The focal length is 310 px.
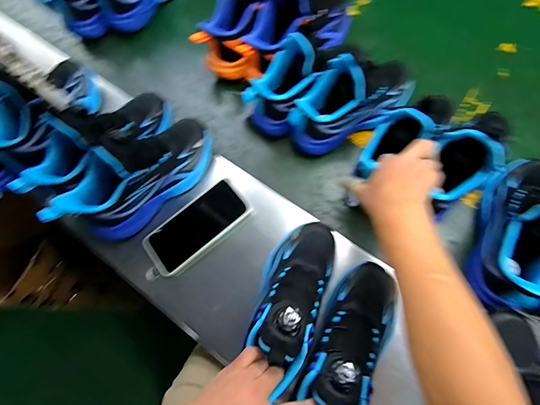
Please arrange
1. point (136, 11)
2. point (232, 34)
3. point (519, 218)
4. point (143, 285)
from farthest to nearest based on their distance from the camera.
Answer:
1. point (136, 11)
2. point (232, 34)
3. point (143, 285)
4. point (519, 218)

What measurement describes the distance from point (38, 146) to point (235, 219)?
0.336m

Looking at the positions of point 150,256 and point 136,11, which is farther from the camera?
point 136,11

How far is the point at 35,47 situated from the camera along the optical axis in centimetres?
71.5

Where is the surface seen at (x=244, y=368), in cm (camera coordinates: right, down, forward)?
(-2.5, 16.6, 31.5)

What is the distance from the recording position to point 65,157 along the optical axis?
20.60 inches

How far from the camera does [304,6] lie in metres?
0.481

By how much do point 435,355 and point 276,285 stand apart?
18.6 centimetres

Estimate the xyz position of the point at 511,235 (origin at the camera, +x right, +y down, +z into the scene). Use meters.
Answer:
(0.292, 0.040, 0.358)

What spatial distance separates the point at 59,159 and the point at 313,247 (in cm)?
41.7

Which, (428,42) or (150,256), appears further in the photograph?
(428,42)

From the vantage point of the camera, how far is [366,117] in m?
0.502

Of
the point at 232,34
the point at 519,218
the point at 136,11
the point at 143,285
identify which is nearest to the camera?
the point at 519,218

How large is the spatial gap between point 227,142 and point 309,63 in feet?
0.645

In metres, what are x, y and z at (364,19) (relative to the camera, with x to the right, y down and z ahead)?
(0.187, -0.362, 0.608)

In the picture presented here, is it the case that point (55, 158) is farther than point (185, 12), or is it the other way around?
point (185, 12)

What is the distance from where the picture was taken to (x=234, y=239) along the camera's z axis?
49.5 cm

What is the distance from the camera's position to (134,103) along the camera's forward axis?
0.538 meters

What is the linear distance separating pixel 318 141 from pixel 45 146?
439mm

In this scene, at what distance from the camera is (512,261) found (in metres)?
0.401

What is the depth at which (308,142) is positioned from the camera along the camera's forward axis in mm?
510

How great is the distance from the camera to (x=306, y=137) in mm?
506

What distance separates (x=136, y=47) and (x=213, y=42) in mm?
251
